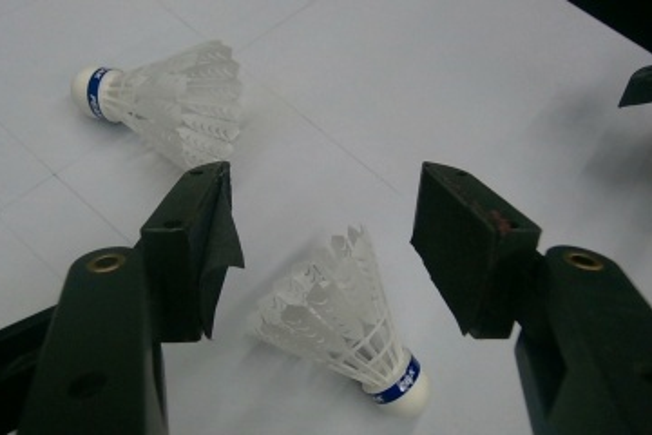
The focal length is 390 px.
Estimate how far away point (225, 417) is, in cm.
16.1
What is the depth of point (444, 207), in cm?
9.5
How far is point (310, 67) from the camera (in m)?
0.253
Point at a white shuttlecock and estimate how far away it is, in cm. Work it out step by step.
Position in the image: (172, 98)
Edge pixels: (151, 63), (172, 161)
Span in pixels = √((172 − 151)² + (161 − 63)²) = 100 px
True span ≈ 4.3 cm
Distance = focal length × true span ÷ span in pixels = 390 × 4.3 ÷ 100 = 16.8 cm
